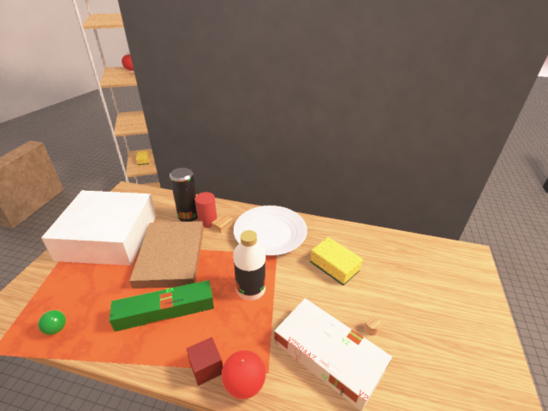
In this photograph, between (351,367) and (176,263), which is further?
(176,263)

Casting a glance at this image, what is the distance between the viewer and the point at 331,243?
0.758 metres

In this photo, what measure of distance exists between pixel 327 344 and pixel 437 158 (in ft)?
1.988

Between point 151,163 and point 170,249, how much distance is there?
130.7 cm

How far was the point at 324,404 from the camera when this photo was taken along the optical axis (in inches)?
21.02

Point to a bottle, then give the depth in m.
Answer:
[249, 267], 0.624 m

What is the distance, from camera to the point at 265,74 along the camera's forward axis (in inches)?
35.43

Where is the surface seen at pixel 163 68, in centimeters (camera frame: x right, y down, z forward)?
(-30.9, -38.3, 96.5)

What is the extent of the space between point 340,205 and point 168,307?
25.28 inches

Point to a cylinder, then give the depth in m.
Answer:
(372, 325), 0.618 m

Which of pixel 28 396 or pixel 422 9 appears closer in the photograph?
pixel 422 9

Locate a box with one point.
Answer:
(160, 306)

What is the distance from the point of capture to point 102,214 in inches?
30.43

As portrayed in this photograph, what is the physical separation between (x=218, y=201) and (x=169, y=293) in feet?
1.113

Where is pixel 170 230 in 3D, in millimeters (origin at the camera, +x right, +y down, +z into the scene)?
(-240, 59, 801)

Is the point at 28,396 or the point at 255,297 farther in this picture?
the point at 28,396

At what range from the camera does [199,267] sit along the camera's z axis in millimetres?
748

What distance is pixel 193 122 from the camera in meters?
1.047

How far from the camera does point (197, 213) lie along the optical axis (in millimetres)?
840

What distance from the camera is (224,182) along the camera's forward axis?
3.793ft
